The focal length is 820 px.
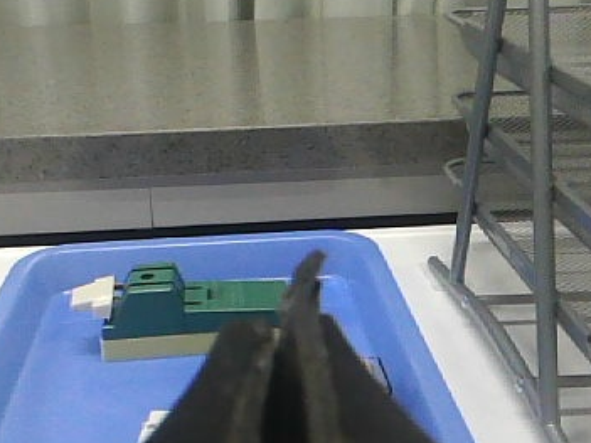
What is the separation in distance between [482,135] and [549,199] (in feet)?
0.366

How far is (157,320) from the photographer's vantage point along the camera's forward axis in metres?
0.510

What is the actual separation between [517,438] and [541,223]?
0.118 meters

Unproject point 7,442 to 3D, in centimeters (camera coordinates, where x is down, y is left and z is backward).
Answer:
(11.6, 15.2, -44.1)

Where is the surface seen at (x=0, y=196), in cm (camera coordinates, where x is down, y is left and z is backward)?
(-2.1, 24.2, -67.4)

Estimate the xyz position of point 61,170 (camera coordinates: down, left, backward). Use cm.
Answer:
(-4.1, 19.0, -66.6)

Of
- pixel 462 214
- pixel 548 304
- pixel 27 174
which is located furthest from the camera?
pixel 27 174

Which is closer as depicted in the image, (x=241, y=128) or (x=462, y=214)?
(x=462, y=214)

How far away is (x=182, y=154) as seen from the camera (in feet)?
2.196

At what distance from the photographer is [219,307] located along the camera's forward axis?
0.518 meters

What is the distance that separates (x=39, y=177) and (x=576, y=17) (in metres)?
0.435

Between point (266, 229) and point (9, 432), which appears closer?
point (9, 432)

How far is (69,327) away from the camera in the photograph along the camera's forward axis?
554mm

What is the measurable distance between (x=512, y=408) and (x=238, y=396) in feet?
1.343

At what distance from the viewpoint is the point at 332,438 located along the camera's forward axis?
0.084m

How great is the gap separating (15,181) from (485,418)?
1.353ft

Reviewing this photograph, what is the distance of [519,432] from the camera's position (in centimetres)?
45.4

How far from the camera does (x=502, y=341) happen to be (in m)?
0.500

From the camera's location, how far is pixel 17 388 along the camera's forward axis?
487mm

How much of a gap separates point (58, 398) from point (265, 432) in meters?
0.412

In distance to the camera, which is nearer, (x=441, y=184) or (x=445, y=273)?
(x=445, y=273)

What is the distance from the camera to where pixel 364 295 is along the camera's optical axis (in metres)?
0.567

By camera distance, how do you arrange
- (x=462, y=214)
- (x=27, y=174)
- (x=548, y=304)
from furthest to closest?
(x=27, y=174), (x=462, y=214), (x=548, y=304)
